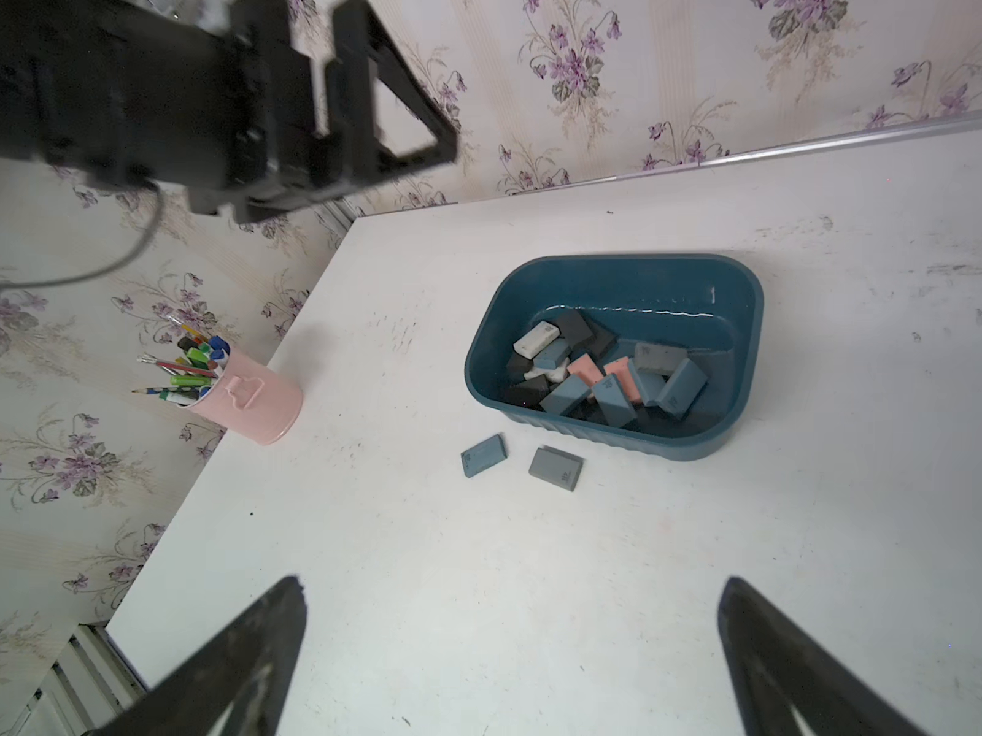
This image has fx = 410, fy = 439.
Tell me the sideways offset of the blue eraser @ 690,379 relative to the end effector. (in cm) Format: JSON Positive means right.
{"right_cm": 15.6}

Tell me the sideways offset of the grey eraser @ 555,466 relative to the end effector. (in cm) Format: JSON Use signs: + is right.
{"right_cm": 4.5}

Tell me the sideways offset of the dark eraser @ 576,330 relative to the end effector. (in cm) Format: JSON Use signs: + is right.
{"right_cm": 7.0}

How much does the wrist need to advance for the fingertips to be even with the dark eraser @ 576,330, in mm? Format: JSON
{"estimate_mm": 332}

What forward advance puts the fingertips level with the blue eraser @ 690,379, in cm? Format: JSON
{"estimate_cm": 24.8}

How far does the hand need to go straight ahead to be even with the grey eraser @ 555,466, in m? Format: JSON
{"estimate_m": 0.236}

